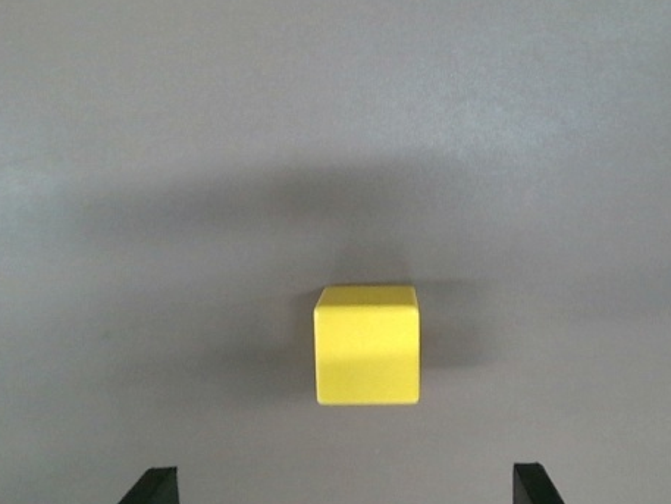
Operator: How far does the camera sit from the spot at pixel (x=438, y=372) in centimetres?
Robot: 31.6
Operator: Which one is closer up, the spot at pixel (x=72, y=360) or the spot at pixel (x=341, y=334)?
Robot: spot at pixel (x=341, y=334)
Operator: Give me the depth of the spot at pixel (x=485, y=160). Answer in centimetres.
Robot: 29.4
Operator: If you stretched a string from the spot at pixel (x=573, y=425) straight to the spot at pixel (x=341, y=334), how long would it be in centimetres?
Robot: 15.3
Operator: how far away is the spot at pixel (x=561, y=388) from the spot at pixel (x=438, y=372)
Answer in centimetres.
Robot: 7.1
